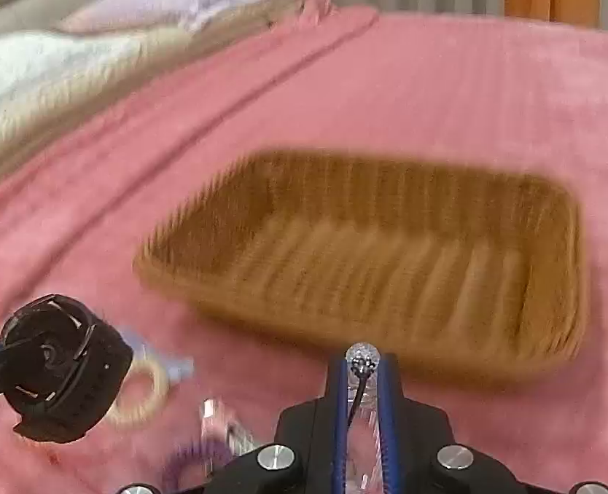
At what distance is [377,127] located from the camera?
559 mm

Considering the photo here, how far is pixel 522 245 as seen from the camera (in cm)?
32.1

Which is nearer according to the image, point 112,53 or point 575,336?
point 575,336

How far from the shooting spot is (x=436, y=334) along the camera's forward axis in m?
0.276

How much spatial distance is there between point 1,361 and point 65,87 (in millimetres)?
639

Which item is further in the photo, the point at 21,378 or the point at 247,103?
the point at 247,103

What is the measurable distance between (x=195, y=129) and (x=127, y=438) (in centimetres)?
47.3

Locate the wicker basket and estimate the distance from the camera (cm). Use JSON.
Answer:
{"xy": [555, 299], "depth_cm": 22.7}

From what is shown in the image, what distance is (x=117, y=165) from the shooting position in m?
0.576

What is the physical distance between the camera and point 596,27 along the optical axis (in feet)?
4.782

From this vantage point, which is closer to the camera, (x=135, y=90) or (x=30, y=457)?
(x=30, y=457)

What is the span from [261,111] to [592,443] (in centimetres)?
61.7

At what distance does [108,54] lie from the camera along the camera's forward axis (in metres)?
0.726

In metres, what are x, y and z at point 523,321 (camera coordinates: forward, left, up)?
(0.265, -0.142, -0.048)

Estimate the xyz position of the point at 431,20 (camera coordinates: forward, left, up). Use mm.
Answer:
(1160, -354, 671)

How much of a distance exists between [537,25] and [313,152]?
3.630ft

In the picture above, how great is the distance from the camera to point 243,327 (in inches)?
12.53

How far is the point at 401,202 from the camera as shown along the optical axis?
36.4cm
